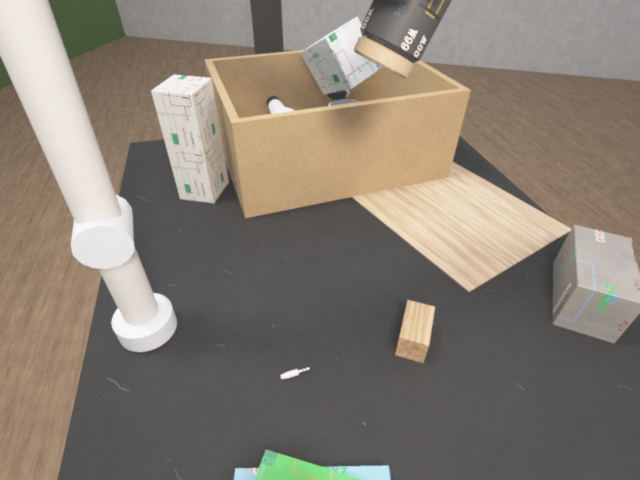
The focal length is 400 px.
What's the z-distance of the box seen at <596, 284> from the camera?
The box seen at <596, 284> has a depth from the camera of 18.4 in.
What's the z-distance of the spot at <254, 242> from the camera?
The spot at <254, 242> has a depth from the camera of 24.9 in.
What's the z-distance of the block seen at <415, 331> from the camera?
The block seen at <415, 331> has a depth from the camera of 18.2 in.
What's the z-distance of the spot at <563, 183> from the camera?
The spot at <563, 183> has a depth from the camera of 84.2 in.
